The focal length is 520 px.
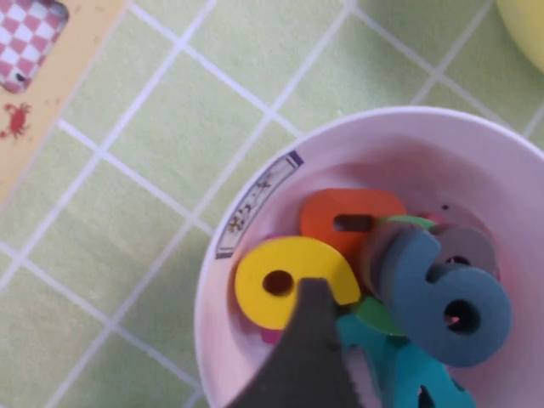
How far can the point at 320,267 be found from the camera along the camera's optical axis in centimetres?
16.7

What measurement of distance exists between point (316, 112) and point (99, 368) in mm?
126

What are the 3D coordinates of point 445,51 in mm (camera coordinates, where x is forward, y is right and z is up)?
(196, 65, 60)

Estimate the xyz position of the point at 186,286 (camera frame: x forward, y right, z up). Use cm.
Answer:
(19.5, -3.2, -2.9)

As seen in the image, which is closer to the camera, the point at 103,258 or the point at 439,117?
the point at 439,117

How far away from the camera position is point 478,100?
198 mm

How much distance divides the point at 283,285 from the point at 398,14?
0.110m

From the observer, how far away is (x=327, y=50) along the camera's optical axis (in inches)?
7.69

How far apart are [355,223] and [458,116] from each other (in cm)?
4.8

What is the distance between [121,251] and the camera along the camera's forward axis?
0.193 meters

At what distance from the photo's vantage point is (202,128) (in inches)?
7.63

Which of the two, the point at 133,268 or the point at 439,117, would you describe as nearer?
the point at 439,117

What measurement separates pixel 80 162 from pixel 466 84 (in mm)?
147

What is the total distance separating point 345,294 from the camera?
6.61 inches

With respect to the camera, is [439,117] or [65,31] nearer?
[439,117]

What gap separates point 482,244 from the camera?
0.498ft

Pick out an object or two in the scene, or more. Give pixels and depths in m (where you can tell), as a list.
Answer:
- pink-lined bowl (255, 183)
- yellow numeral (289, 276): 0.170 m

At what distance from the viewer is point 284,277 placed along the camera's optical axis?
0.561 feet
